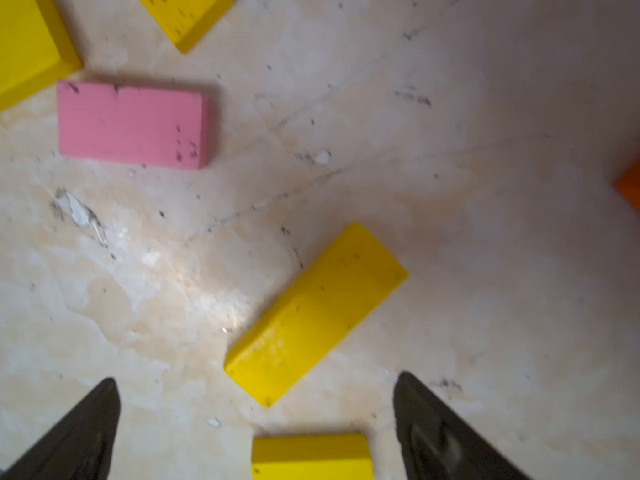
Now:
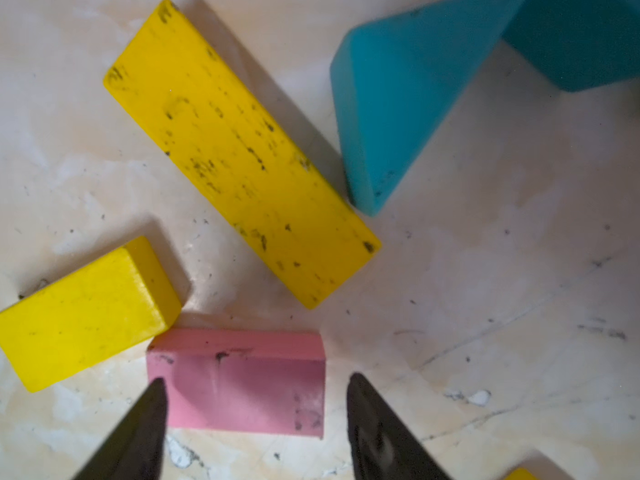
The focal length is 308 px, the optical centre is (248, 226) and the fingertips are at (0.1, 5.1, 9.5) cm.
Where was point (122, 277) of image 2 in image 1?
[24, 9]
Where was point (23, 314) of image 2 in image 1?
out of view
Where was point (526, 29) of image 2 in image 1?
out of view
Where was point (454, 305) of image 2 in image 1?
[301, 72]
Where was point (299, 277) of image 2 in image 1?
[166, 12]
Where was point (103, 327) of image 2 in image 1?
[8, 57]
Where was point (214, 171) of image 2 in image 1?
out of view
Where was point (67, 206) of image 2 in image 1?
out of view
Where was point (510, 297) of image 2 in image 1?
[344, 65]
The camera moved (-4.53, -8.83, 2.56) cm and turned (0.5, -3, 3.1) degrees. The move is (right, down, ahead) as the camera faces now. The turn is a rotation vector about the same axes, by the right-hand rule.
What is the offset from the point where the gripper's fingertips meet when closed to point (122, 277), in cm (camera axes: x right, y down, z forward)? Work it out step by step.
Same point in image 1: (24, 9)
Lens distortion: small, but non-square pixels can throw off triangulation
Depth by eye ≈ 9.8 cm
Right of the camera = (x − centre x) × depth ÷ focal length = (122 − 248) × 9.8 ÷ 308 = -4.0 cm
Down from the camera = (y − centre y) × depth ÷ focal length = (277 − 226) × 9.8 ÷ 308 = 1.6 cm
From the fingertips = (right, down, depth) − fingertips = (-4.0, 1.6, 9.8) − (0.1, 5.1, 9.5) = (-4.1, -3.5, 0.3) cm
Between the fingers? no
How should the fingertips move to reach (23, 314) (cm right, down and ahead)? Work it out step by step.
Same point in image 1: out of view, so can't triangulate
Depth by eye ≈ 10.4 cm
Right of the camera ≈ -7.6 cm
Down from the camera ≈ 2.8 cm
From the fingertips = (right, down, depth) − fingertips = (-7.6, 2.8, 10.4) − (0.1, 5.1, 9.5) = (-7.7, -2.3, 0.9) cm
Between the fingers? no
